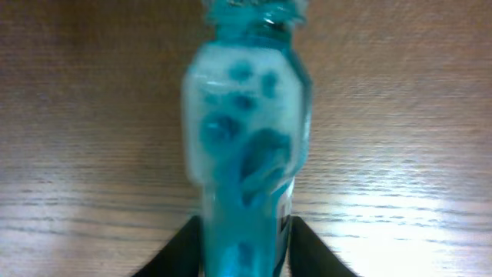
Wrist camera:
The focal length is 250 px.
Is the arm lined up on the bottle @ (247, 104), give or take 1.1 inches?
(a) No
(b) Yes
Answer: a
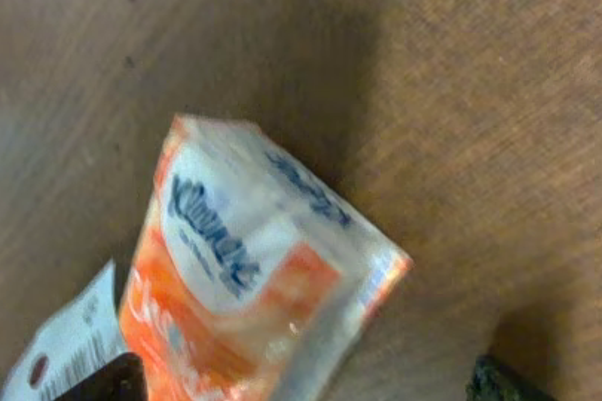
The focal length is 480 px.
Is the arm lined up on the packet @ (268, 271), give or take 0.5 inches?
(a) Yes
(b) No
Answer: b
